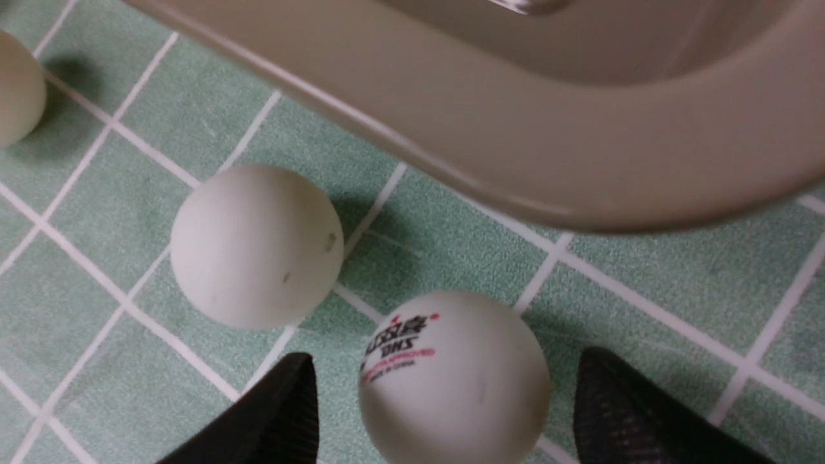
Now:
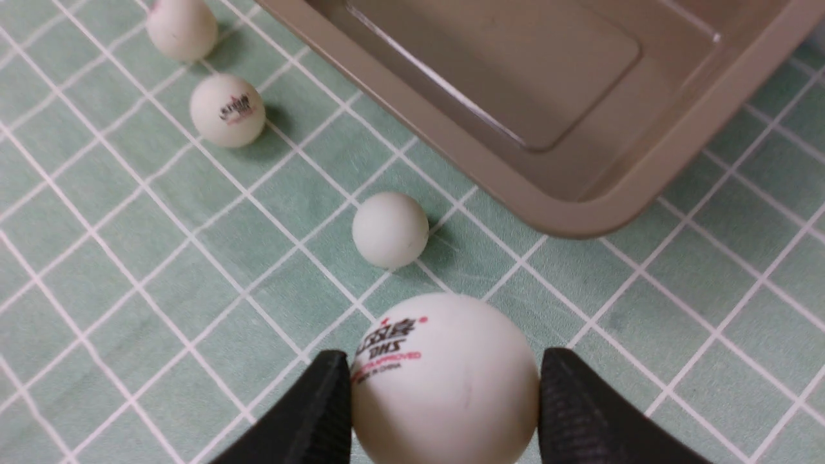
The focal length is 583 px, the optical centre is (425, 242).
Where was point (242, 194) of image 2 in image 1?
[35, 227]
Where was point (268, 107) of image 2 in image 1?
[62, 62]
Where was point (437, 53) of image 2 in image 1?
out of view
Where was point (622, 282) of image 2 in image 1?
[804, 255]
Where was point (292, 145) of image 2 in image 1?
[104, 118]
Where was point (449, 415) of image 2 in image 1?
moved
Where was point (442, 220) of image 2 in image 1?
[381, 198]
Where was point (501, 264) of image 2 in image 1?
[514, 266]
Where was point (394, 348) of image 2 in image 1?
moved
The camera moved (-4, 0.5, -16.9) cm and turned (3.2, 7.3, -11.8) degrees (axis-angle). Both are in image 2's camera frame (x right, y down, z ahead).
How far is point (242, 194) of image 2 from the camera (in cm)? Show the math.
In image 1: (35, 227)
Lens distortion: small
Corrected for the turn = (35, 227) rotated by (-3.2, -7.3, 11.8) degrees = (-71, 164)
Disparity in x = -71 − 242 = -313 px
Pixels from centre = -71 − 425 = -496 px
Depth = (focal length × move right − pixels from centre × move ahead) ÷ disparity = (583 × (-4) − (-496) × (-16.9)) ÷ (-313) = (-2332 − 8382.4) ÷ (-313) = -10714.4 ÷ (-313) = 34.2 cm
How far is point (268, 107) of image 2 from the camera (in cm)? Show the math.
In image 1: (62, 62)
Lens distortion: small
Corrected for the turn = (62, 62) rotated by (-3.2, -7.3, 11.8) degrees = (5, 0)
Disparity in x = 5 − 268 = -263 px
Pixels from centre = 5 − 425 = -420 px
Depth = (focal length × move right − pixels from centre × move ahead) ÷ disparity = (583 × (-4) − (-420) × (-16.9)) ÷ (-263) = (-2332 − 7098) ÷ (-263) = -9430 ÷ (-263) = 35.9 cm
